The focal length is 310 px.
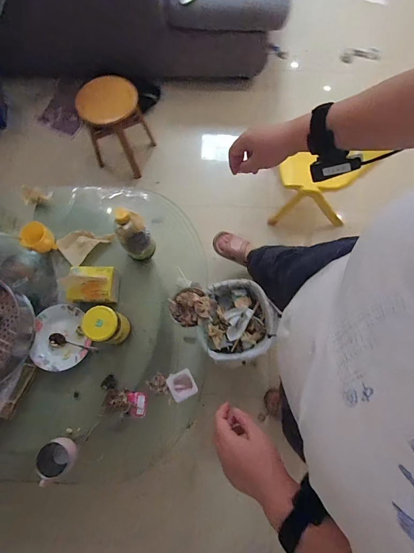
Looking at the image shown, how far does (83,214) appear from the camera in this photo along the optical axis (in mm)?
1036

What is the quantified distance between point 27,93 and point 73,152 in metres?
0.309

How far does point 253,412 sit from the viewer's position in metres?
1.149

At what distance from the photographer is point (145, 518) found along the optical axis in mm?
1206

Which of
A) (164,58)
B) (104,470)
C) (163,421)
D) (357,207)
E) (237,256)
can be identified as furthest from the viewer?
(164,58)

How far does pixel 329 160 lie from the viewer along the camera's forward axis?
43.6cm

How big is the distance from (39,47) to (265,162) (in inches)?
57.07

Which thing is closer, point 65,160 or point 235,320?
point 235,320

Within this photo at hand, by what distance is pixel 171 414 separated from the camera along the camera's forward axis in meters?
1.051

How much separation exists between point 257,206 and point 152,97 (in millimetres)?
720

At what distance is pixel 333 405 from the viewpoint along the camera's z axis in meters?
0.223

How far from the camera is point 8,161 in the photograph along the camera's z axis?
1561mm

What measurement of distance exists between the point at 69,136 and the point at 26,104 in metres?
0.217

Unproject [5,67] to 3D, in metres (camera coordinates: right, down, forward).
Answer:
(-0.900, -0.931, 1.367)

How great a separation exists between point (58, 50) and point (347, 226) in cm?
150.5

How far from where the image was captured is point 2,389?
2.552ft

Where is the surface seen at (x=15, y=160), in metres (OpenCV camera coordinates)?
(-0.981, -0.594, 1.567)

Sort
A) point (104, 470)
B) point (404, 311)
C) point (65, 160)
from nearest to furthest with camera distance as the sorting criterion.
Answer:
point (404, 311), point (104, 470), point (65, 160)

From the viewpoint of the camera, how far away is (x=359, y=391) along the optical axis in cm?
20.7

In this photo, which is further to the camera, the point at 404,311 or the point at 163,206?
the point at 163,206

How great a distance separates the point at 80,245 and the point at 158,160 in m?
0.737

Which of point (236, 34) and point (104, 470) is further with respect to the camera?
point (236, 34)

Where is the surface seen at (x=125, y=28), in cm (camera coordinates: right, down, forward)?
(-34.8, -106.4, 131.3)
